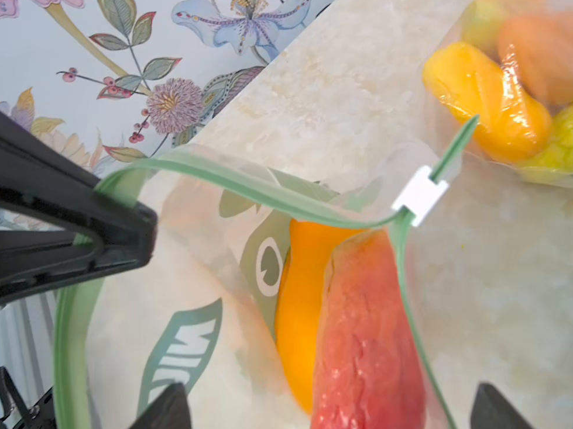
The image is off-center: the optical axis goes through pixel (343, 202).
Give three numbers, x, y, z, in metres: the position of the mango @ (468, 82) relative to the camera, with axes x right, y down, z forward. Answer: (0.099, -0.074, 0.294)
